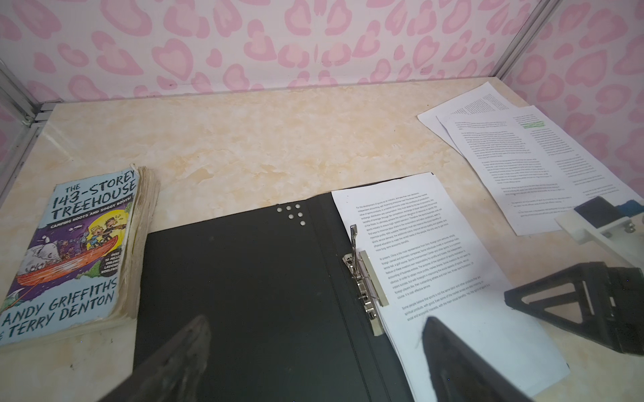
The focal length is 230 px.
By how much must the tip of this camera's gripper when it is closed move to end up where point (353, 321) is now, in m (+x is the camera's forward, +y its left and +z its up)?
(0.185, -0.050, -0.089)

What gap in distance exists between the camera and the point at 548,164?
48.1 cm

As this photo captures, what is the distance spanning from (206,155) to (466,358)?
42.9 centimetres

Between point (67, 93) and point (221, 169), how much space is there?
0.38m

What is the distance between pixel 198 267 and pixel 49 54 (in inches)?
18.76

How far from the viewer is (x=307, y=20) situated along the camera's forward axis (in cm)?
47.4

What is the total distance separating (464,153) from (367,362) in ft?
1.40

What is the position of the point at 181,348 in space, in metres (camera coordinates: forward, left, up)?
(0.076, 0.045, -0.047)

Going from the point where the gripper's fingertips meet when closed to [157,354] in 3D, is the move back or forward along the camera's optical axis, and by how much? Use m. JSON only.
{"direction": "back", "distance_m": 0.021}

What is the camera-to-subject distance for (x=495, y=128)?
53.2 centimetres

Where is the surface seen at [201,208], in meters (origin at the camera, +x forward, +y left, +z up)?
(0.345, 0.172, -0.011)

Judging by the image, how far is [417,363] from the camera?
26.4 cm

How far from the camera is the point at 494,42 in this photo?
0.63 meters

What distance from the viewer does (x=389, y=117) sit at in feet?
1.69

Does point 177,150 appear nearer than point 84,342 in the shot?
No

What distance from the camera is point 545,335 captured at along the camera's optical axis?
0.29 m

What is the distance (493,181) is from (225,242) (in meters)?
0.50

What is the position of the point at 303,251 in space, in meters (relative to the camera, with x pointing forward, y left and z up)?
(0.321, 0.016, -0.068)

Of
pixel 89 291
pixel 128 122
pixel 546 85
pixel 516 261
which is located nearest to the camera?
pixel 89 291

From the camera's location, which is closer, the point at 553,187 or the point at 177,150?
the point at 177,150

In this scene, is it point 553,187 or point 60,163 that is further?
point 553,187

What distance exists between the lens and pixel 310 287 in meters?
0.30

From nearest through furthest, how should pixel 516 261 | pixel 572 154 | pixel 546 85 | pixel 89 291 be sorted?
pixel 89 291
pixel 516 261
pixel 572 154
pixel 546 85

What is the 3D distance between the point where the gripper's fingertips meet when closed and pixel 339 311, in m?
0.21

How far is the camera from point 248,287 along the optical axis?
0.29 metres

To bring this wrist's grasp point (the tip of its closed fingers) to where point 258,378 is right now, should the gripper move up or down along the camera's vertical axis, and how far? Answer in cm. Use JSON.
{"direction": "down", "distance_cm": 12.7}

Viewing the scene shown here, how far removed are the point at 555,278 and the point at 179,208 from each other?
46.6 centimetres
